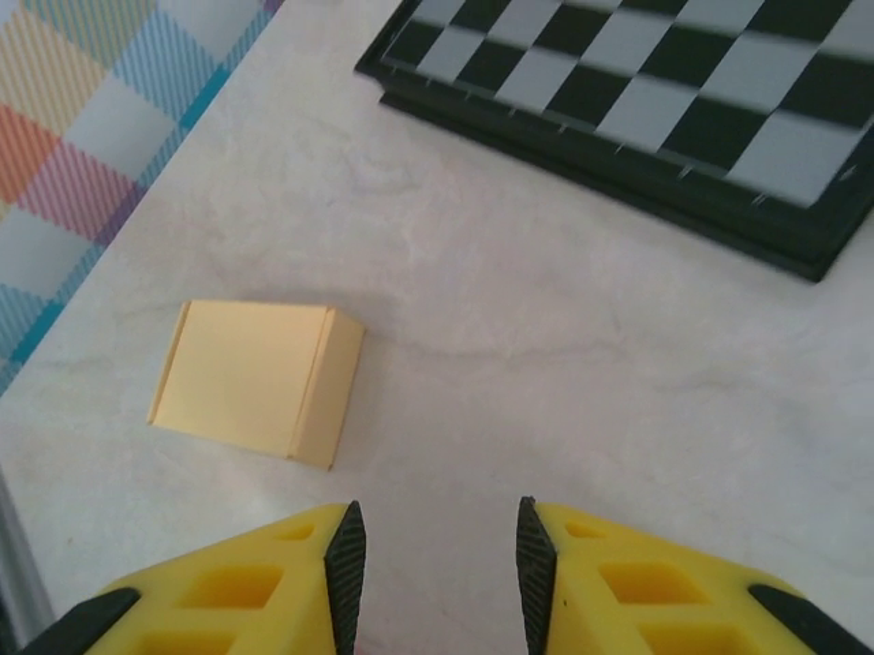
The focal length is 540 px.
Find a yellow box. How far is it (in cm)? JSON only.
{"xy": [256, 375], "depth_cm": 37.2}
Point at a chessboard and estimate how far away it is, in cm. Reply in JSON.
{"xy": [720, 115], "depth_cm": 28.2}
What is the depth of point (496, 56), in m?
0.37
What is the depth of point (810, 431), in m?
0.26
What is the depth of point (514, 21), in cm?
37.0
